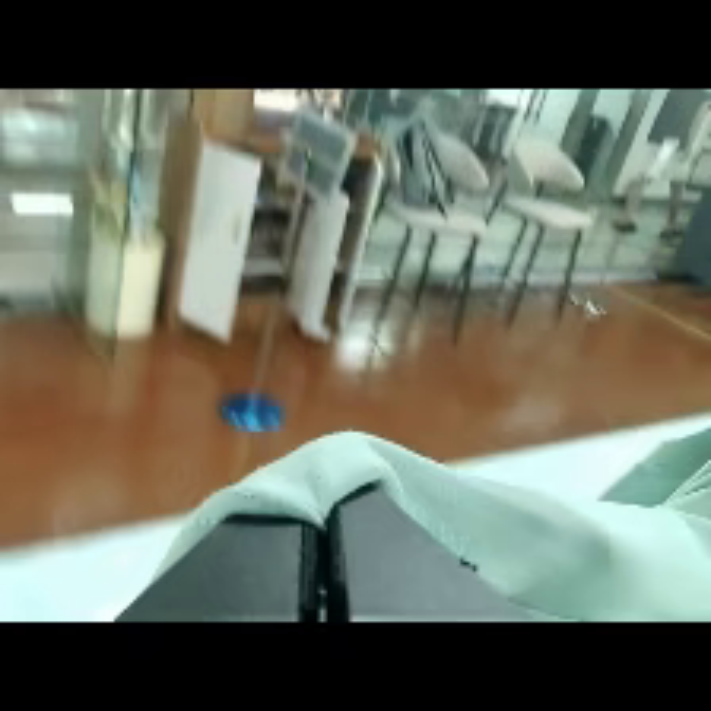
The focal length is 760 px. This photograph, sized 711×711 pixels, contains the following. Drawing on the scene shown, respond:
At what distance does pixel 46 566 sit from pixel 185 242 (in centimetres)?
222.2

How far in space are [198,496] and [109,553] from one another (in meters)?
1.241

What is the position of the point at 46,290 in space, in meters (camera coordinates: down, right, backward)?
(-0.308, -1.131, -3.020)

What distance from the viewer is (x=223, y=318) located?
10.027 ft

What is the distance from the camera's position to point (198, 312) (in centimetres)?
310.4

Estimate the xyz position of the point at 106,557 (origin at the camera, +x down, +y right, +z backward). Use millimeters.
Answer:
(241, -286, -968)

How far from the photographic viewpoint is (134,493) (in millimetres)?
2159

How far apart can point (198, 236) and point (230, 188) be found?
250 millimetres

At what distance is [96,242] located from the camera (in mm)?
2912

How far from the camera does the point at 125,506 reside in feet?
6.904

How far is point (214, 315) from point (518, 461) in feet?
6.192

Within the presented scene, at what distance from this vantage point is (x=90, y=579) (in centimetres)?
93.1

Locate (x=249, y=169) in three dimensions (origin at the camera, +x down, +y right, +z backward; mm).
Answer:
(-723, -300, -2779)

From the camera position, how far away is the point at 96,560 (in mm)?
961

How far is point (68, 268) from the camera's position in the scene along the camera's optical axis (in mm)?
3029

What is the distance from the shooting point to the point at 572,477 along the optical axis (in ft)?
4.643
